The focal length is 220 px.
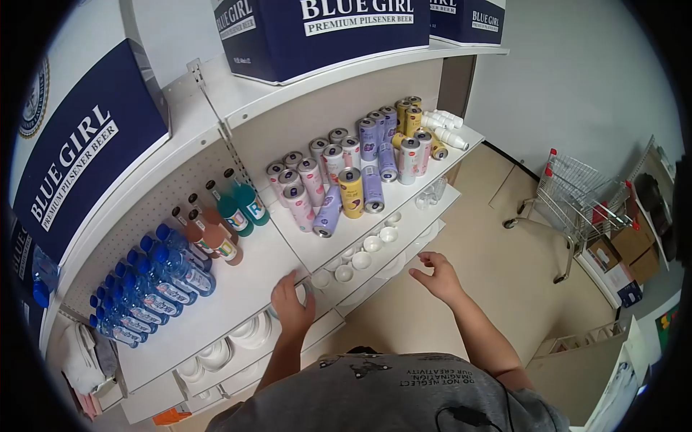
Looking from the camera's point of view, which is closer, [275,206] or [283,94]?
[283,94]

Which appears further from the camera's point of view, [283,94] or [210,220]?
[210,220]

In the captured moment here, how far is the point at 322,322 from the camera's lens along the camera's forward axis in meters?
1.096

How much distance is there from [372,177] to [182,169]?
516 mm

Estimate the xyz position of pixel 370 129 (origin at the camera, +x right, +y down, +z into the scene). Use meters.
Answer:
(0.074, -0.268, 0.651)

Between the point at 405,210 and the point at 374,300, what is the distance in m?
0.535

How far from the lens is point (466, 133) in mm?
841

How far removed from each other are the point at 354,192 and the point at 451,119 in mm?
630

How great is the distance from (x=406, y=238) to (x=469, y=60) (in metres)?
1.788

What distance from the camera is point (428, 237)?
135.6 cm

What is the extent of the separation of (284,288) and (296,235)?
0.647 feet

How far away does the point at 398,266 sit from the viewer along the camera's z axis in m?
1.247

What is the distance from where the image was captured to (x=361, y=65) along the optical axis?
0.250 metres

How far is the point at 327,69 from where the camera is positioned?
228 millimetres

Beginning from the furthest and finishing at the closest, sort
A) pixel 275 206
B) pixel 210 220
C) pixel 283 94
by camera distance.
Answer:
pixel 275 206
pixel 210 220
pixel 283 94

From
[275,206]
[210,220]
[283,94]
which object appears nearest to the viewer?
[283,94]

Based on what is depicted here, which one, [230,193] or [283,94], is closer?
[283,94]

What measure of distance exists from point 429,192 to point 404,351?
965 millimetres

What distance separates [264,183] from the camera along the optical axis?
0.610 meters

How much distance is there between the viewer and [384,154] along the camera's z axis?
2.292 feet

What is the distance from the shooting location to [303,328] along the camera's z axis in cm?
40.6

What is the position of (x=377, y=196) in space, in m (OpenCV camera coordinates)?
(0.085, -0.051, 0.590)

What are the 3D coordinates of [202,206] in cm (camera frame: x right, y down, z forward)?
(-37.1, -2.3, 48.9)
